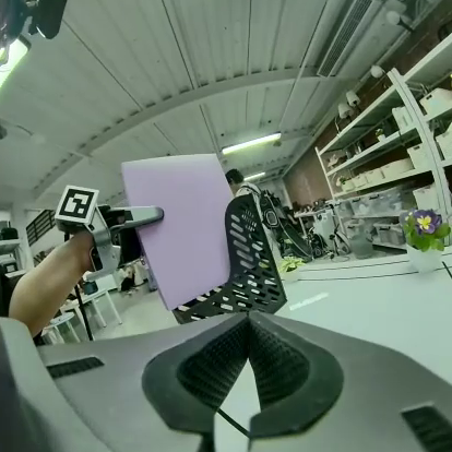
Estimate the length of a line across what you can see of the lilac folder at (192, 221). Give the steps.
True size ≈ 19.6 cm
Endpoints: (139, 238), (224, 212)
Apparent size = √((224 - 139)² + (238 - 212)²) = 89 px
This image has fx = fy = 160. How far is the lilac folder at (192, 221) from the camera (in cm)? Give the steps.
Depth = focal length · true size / apparent size = 160 · 19.6 / 89 = 35.2 cm
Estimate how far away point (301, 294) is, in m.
0.45
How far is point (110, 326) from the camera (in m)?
2.43
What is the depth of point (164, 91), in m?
1.62
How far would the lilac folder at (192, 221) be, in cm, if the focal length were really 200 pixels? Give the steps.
Depth = focal length · true size / apparent size = 200 · 19.6 / 89 = 44.0 cm
